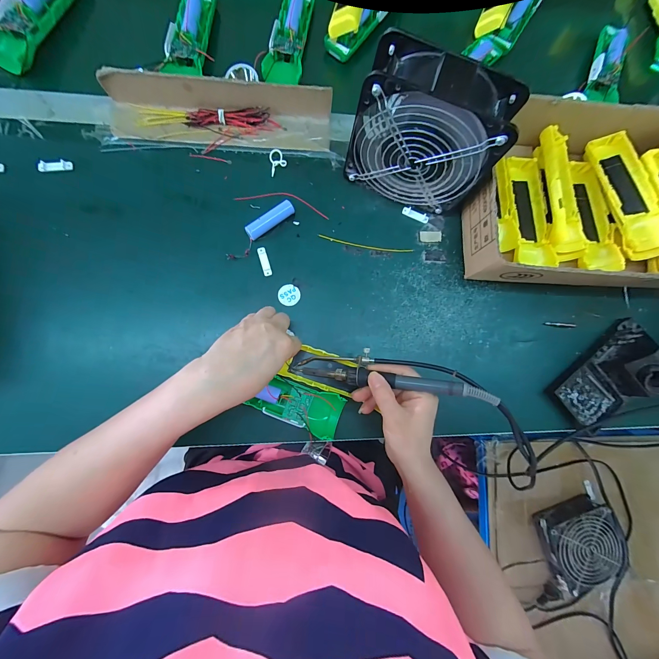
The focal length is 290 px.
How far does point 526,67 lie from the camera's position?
82.1 centimetres

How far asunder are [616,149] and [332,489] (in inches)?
22.33

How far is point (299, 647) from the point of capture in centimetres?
15.4

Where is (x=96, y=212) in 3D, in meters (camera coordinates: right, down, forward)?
(-0.292, -0.148, 0.367)

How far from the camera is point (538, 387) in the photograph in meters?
0.388

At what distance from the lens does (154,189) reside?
37.3 cm

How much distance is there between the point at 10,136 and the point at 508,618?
0.776 metres

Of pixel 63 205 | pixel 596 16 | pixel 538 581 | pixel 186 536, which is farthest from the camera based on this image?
pixel 596 16

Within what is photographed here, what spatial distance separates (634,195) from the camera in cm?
39.1

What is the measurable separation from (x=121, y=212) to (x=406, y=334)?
0.396 meters

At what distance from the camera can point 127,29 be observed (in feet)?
2.096

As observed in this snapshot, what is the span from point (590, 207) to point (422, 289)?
0.277 meters

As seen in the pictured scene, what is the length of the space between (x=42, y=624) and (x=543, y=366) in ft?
1.649

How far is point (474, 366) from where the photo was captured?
0.383 metres

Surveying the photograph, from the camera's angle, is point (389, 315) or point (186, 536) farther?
point (389, 315)

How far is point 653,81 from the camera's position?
1.702ft

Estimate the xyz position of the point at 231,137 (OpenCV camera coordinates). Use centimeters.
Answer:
(-13.0, -25.6, 38.8)

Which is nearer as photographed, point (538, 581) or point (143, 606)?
point (143, 606)

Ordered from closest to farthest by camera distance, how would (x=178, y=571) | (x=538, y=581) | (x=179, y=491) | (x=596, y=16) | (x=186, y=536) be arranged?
(x=178, y=571)
(x=186, y=536)
(x=179, y=491)
(x=538, y=581)
(x=596, y=16)

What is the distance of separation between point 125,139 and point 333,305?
343mm

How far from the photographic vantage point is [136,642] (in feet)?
0.473

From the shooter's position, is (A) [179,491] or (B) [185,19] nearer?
(A) [179,491]

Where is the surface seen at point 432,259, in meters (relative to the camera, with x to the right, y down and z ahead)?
(0.140, -0.095, 0.395)
